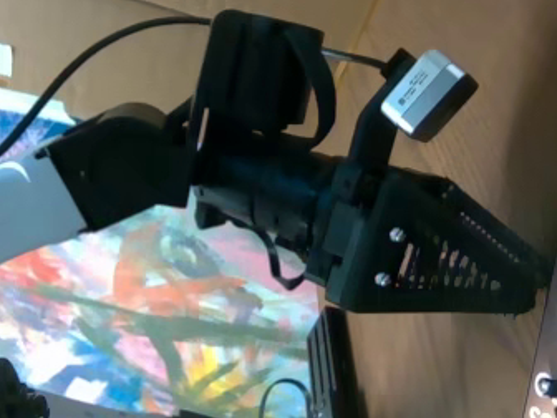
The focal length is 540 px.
<question>Which lies at a shorter distance from the camera: the point at x=276, y=43 or the point at x=521, y=63?</question>
<answer>the point at x=276, y=43</answer>
<question>Is the point at x=252, y=141 farther from the camera than the point at x=506, y=53? Yes or no?</question>
<answer>no</answer>
<question>How far does the camera sit from the point at x=486, y=325? Answer in cm. A rough figure will do.</question>
<answer>35 centimetres</answer>
<question>Measured from the camera, is the point at x=451, y=82 farther than the point at x=471, y=345? Yes or no?</question>
<answer>no</answer>
<question>I'm wondering how far the point at x=521, y=63 is from the point at x=471, y=345. Answer in cm. A rough figure will do.</question>
<answer>19 centimetres</answer>
<question>Using depth, how far is the point at x=276, y=43 from the point at x=486, y=325? Answer in cm. A rough figure will do.</question>
<answer>22 centimetres</answer>
